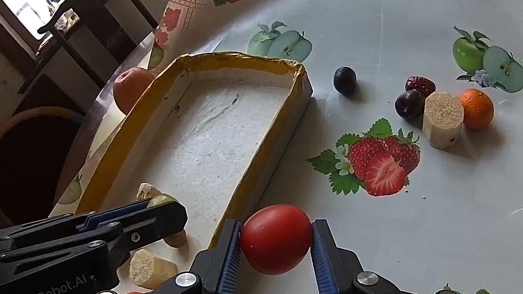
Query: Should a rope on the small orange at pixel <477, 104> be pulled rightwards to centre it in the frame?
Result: no
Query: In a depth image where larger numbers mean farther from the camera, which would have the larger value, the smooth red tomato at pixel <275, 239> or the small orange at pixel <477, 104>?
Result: the small orange
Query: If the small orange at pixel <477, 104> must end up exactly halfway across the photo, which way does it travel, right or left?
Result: left
